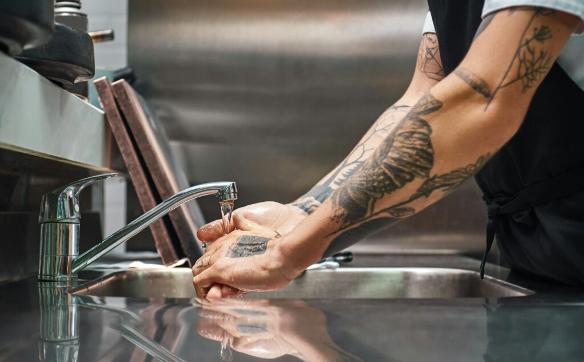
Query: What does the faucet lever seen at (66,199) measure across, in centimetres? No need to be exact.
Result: 4 cm.
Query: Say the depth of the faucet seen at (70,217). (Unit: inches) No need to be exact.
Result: 42 in.
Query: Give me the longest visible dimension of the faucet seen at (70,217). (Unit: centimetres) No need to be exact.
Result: 24 cm.
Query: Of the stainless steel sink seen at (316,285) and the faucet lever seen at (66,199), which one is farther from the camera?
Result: The stainless steel sink.
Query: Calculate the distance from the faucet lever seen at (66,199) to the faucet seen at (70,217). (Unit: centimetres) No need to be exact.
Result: 2 cm.
